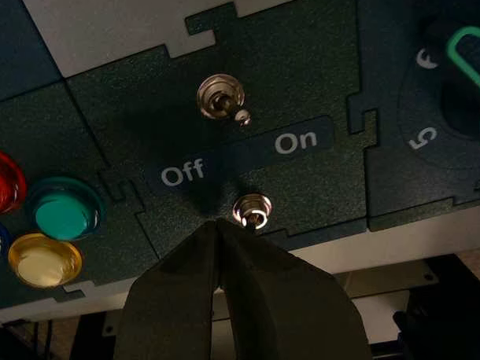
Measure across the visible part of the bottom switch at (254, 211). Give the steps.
Real size ≈ 1.6 cm
Opposite edges: (234, 204), (269, 216)
Size in the image = √((269 − 234)² + (216 − 204)²) = 37 px
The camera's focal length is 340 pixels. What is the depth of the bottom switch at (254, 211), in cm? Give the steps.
Depth = focal length × real size / size in the image = 340 × 1.6 / 37 = 14.7 cm
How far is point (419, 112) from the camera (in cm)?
12.9
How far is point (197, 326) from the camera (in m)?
0.07
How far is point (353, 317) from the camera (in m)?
0.07
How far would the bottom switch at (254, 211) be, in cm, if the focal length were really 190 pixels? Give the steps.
Depth = focal length × real size / size in the image = 190 × 1.6 / 37 = 8.2 cm
